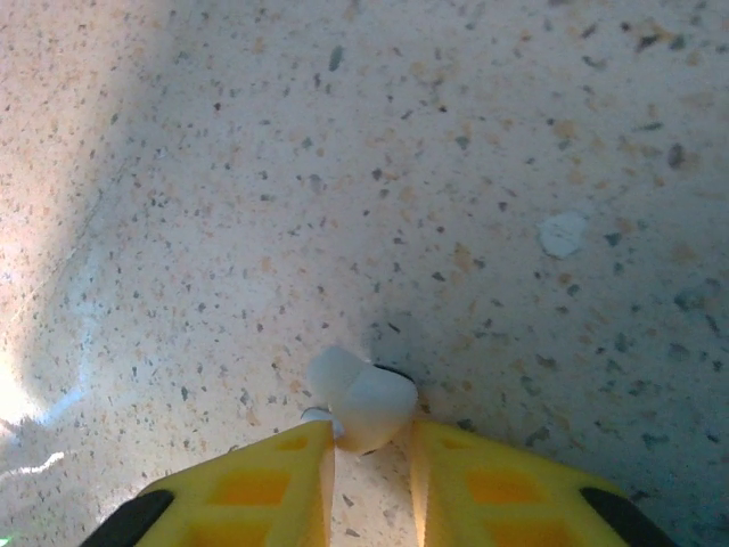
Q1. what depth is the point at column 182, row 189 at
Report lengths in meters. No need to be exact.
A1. The camera is 0.13 meters from the point at column 182, row 189.

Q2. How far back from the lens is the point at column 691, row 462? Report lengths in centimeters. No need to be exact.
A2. 7 centimeters from the camera.

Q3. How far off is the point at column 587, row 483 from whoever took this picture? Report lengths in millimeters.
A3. Maybe 64 millimeters.

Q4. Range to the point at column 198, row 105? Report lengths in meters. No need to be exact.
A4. About 0.13 meters.

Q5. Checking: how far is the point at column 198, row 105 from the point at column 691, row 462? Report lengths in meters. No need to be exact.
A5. Just about 0.14 meters.

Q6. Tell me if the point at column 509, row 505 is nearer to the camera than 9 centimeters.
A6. yes

